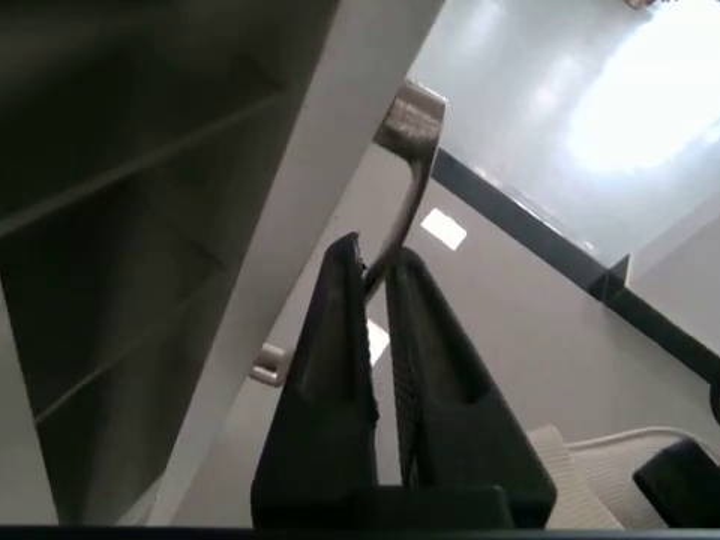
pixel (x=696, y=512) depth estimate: 22.5 cm
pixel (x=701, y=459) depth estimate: 23.2 cm
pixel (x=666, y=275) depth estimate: 120.4 cm
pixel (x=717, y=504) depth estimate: 22.2 cm
